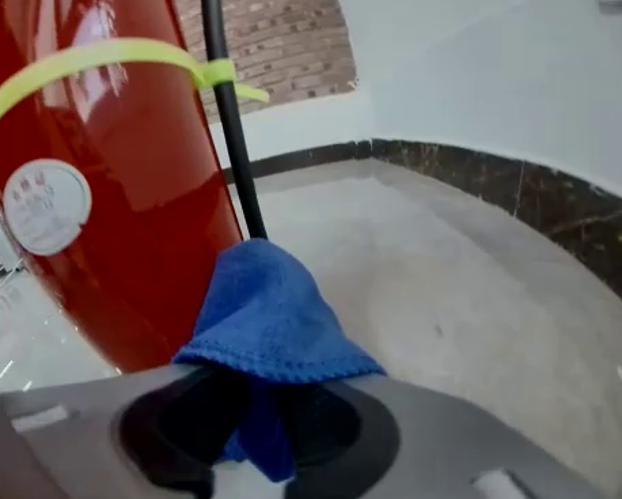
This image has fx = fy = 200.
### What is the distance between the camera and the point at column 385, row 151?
80.2 cm.

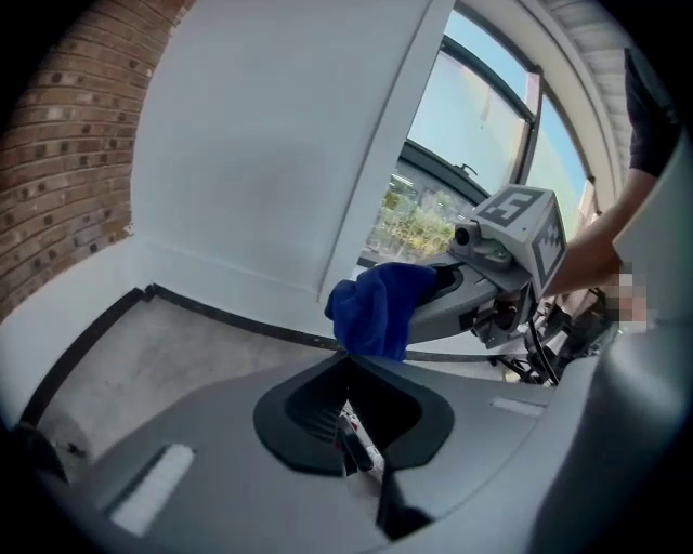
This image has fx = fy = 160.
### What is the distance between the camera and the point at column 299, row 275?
62.9 cm.

